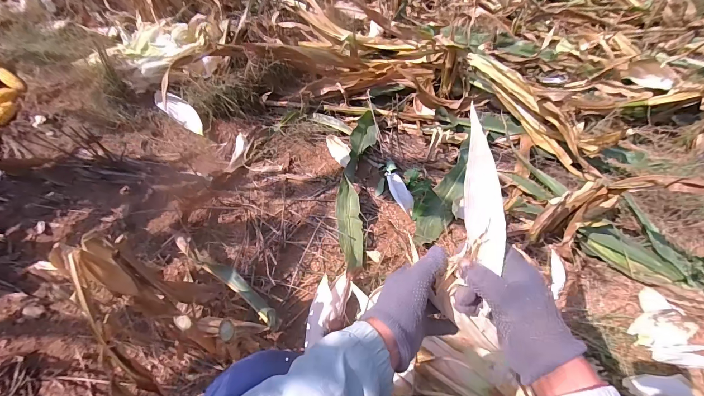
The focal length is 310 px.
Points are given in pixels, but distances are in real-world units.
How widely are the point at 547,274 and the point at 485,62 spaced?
78.8cm

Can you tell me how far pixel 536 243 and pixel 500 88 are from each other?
0.619m

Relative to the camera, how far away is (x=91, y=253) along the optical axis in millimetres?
423

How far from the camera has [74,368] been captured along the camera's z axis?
0.658 meters

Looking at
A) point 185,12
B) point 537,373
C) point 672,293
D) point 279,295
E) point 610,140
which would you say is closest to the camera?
point 537,373

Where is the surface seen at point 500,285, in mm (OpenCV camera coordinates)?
(135, 80, 284)

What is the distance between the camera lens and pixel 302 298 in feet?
2.575

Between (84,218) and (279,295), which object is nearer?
(279,295)

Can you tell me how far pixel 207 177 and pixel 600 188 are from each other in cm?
111.5

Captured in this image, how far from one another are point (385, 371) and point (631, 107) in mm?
1602

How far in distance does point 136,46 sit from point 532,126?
1622mm

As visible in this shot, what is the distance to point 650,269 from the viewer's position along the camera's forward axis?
0.904 m

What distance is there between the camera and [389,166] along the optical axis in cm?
103.4

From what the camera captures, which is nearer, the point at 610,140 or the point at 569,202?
the point at 569,202

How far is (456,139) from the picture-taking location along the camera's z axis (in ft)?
3.922

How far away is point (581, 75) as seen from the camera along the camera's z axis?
156.5cm

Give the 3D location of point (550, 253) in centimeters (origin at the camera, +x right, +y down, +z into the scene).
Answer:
(56.7, 15.7, 88.8)

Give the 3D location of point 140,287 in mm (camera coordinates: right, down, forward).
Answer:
(-336, 142, 495)

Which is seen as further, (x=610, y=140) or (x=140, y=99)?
(x=140, y=99)

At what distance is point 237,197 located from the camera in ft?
3.153

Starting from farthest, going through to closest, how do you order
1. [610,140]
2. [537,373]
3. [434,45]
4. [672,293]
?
1. [434,45]
2. [610,140]
3. [672,293]
4. [537,373]

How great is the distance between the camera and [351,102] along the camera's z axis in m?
1.346

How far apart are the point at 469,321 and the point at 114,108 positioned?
1.353 meters
